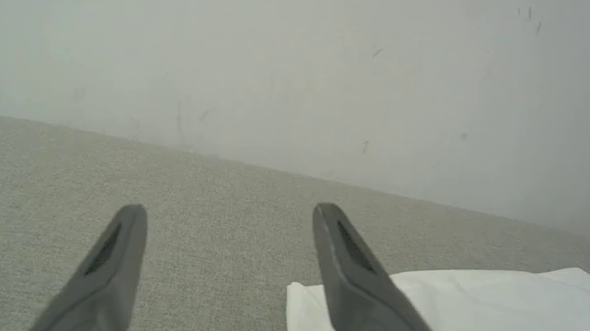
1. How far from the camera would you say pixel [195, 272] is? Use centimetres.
26.5 centimetres
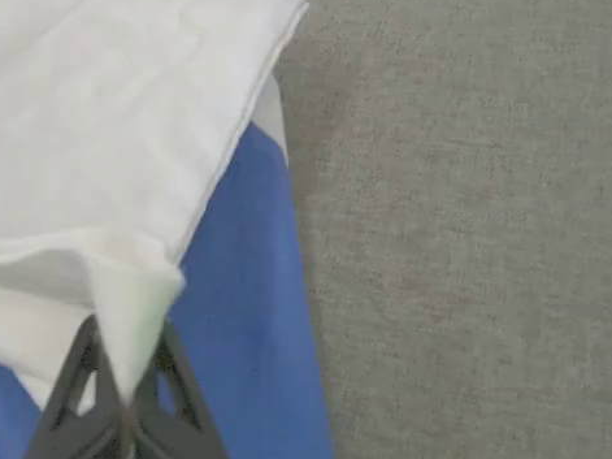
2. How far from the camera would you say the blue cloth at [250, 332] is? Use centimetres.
18.7 centimetres
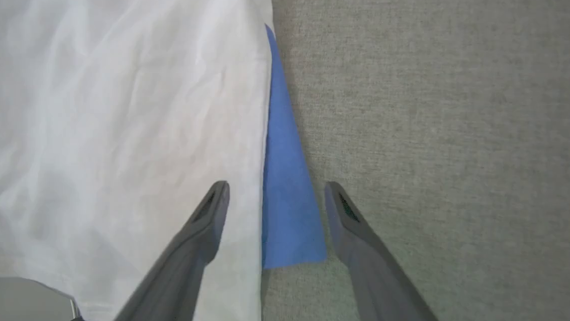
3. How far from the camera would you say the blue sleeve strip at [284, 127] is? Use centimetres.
13.0 centimetres
